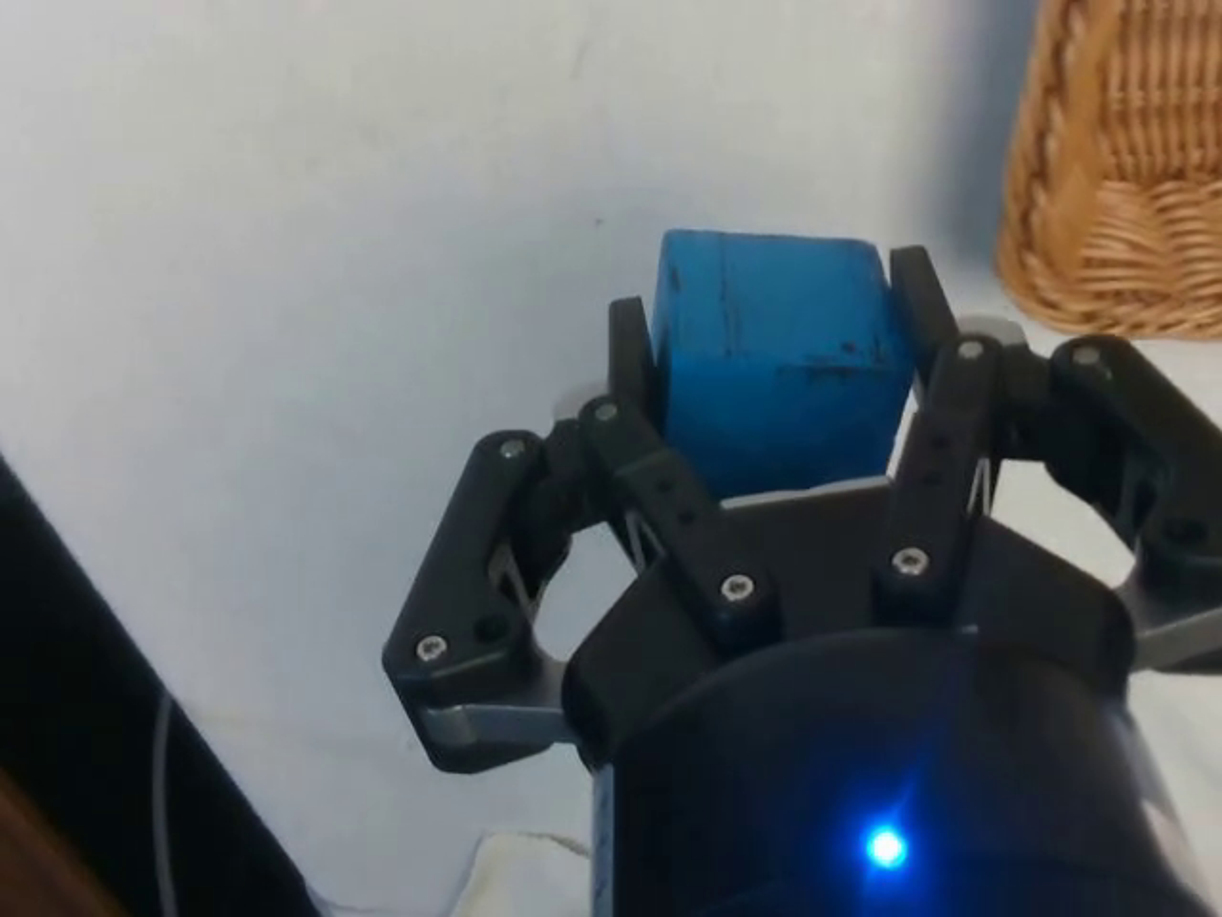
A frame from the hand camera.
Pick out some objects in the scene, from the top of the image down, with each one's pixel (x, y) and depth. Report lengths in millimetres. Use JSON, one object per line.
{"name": "brown wicker basket", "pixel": [1114, 197], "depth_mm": 375}
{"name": "white cloth", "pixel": [512, 875], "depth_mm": 695}

